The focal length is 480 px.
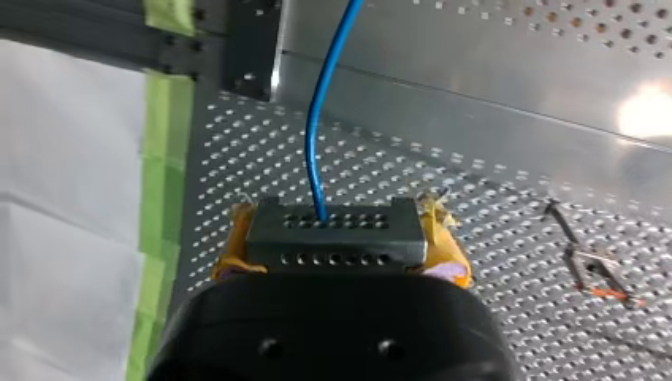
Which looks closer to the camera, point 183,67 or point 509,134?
point 509,134

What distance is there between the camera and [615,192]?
0.432 meters

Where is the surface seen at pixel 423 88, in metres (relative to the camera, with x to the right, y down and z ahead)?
(0.079, -0.107, 0.441)

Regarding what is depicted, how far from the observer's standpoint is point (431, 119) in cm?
44.8

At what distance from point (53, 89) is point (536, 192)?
520 mm

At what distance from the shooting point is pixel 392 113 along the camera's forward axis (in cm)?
45.4

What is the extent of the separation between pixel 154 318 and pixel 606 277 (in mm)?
509

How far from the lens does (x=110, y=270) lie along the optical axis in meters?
0.591

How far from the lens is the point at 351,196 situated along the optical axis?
48.9 centimetres

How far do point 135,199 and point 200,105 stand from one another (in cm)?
14.2

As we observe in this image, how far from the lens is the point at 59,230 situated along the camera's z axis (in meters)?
0.589

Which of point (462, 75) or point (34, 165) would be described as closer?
point (462, 75)

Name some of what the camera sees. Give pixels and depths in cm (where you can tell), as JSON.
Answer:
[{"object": "clip", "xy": [593, 270], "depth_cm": 45.7}, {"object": "grey connector", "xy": [333, 245]}, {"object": "blue cable", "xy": [314, 119]}]

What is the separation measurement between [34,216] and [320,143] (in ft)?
1.252

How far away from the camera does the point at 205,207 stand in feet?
1.743

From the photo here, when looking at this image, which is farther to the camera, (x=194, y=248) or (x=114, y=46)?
(x=194, y=248)

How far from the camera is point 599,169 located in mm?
429

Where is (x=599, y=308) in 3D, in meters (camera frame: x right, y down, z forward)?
(0.256, 0.102, 0.468)
